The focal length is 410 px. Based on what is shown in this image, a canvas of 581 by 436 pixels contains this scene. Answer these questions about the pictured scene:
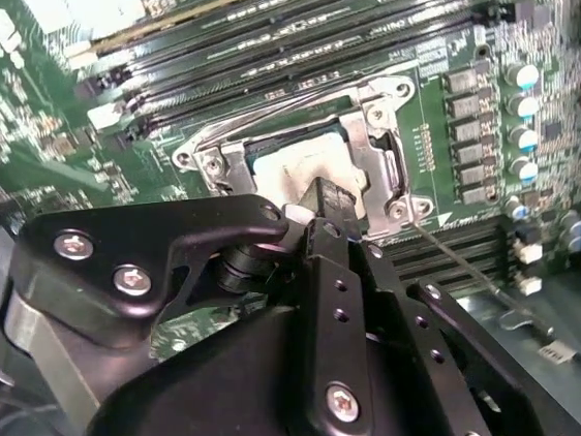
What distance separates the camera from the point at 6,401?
23.8 cm

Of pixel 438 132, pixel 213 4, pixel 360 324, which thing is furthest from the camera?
pixel 438 132

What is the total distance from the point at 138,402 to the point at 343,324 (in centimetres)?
4.1

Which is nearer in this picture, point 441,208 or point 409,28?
point 409,28

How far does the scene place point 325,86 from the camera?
6.34 inches

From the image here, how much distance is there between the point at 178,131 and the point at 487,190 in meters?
0.14

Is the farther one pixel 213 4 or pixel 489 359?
pixel 213 4

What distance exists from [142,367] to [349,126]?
118 mm

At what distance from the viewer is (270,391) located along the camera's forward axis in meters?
0.07

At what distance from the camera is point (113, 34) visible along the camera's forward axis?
0.495ft

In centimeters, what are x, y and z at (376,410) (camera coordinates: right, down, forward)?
(1.6, 3.6, 7.4)

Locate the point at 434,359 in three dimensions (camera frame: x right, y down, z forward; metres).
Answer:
(0.032, 0.031, 0.088)

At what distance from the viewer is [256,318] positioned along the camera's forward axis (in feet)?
0.28

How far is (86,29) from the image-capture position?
0.15m

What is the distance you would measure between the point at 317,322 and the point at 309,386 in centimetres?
1.7

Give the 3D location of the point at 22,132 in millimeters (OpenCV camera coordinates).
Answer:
(-111, -35, 170)

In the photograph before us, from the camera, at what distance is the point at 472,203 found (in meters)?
0.19

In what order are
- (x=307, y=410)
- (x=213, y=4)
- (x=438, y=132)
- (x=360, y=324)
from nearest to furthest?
(x=307, y=410)
(x=360, y=324)
(x=213, y=4)
(x=438, y=132)

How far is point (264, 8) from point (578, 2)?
114 millimetres

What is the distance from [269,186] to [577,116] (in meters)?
0.13

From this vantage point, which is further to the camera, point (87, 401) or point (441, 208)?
point (441, 208)

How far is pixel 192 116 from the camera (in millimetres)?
166

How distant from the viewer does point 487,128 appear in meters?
0.17
